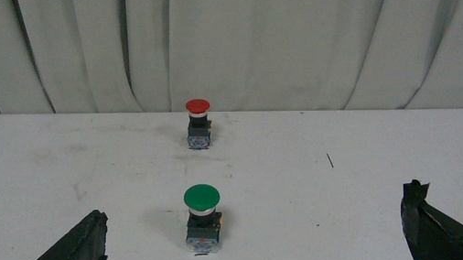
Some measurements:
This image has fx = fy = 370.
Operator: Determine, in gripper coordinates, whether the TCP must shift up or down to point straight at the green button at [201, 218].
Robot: down
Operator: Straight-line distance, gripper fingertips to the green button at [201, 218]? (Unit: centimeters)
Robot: 29 centimeters
